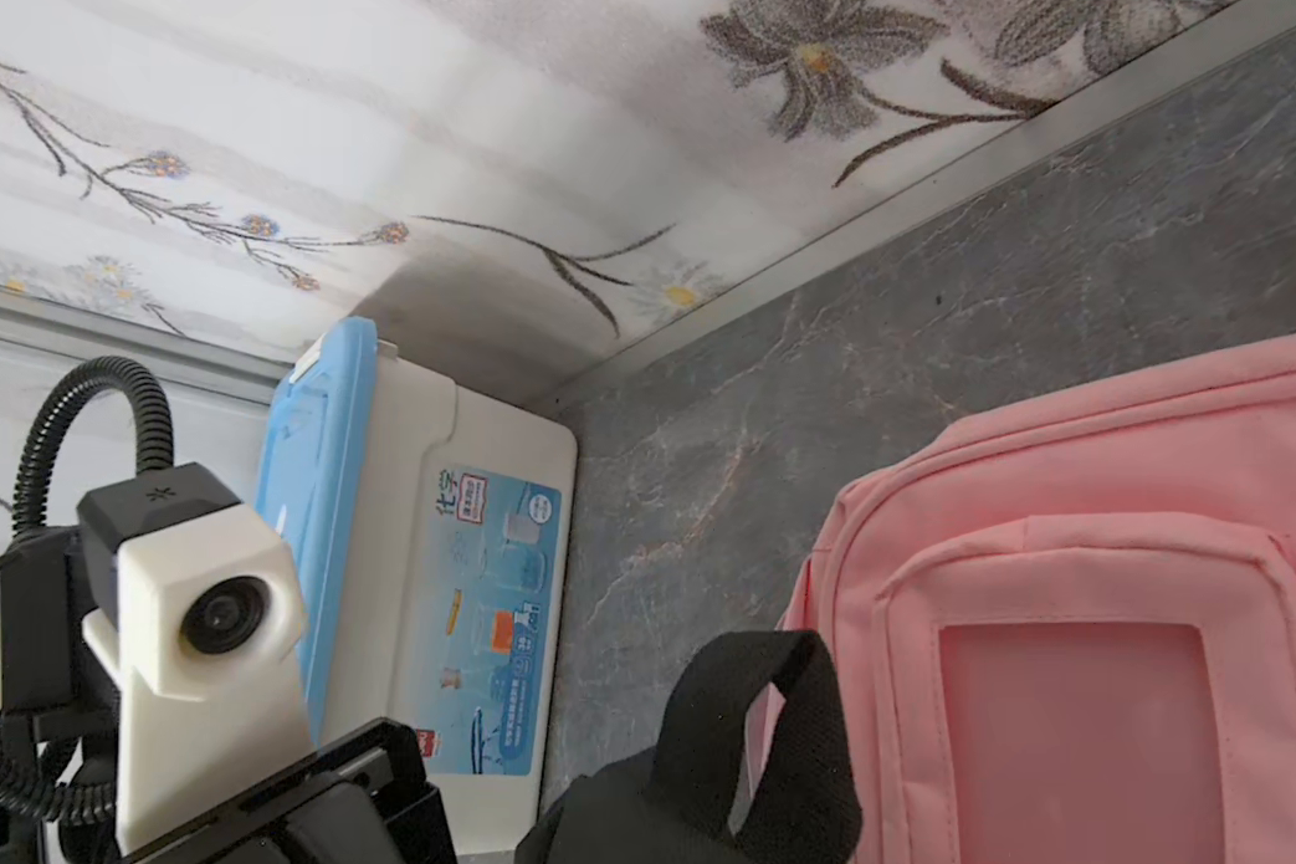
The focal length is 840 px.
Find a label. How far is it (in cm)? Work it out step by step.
Location: (487, 530)
Opposite edges: (413, 616), (546, 634)
Size in pixels = sqrt((546 - 413)^2 + (634 - 616)^2) = 134 px
Real size: about 9.5 cm
Depth = focal length * real size / size in pixels = 840 * 9.5 / 134 = 59.6 cm
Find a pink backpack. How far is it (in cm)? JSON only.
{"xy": [1282, 629], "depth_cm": 18.7}
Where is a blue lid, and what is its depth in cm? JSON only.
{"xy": [313, 458], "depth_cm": 53.1}
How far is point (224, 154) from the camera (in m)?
0.462
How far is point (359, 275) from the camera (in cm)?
56.9
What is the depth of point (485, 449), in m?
0.573
